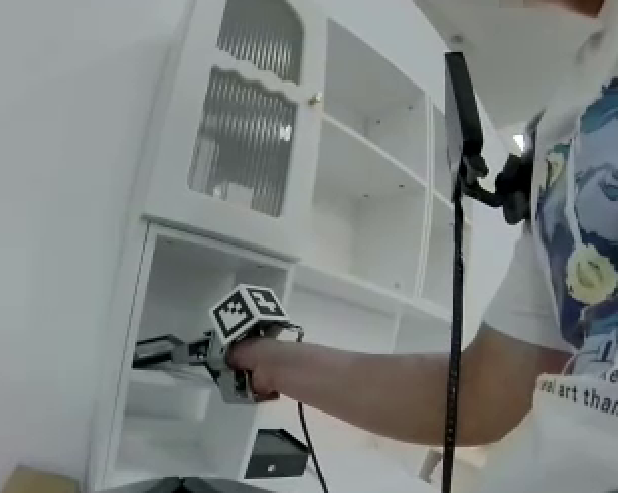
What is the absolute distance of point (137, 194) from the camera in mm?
486

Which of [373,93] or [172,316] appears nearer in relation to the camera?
[172,316]

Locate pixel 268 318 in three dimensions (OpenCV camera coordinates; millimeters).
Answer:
(-49, 93, 394)

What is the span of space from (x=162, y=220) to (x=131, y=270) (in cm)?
9.3

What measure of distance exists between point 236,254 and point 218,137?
212 mm

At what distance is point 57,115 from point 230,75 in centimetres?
42.9

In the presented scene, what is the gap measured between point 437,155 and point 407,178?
45.6 centimetres

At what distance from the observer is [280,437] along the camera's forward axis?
29.43 inches

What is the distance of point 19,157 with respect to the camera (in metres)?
0.50

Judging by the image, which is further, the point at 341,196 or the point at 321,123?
the point at 341,196

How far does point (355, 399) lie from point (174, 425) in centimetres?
56.9

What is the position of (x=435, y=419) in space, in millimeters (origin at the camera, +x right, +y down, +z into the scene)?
(136, 158, 282)

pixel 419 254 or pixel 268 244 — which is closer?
pixel 268 244

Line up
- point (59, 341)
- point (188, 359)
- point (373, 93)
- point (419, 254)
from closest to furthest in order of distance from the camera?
point (188, 359), point (59, 341), point (419, 254), point (373, 93)

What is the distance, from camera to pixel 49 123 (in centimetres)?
54.9

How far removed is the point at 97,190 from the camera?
0.60 meters

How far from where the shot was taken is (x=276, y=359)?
0.37m

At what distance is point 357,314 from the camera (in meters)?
1.05

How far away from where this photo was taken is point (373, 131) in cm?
112.1

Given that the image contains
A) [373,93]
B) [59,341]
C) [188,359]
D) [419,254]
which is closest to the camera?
[188,359]

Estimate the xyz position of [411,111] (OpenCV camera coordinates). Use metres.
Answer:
(0.331, -0.419, 1.010)

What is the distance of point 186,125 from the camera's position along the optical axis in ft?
1.58

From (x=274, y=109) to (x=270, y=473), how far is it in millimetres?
813
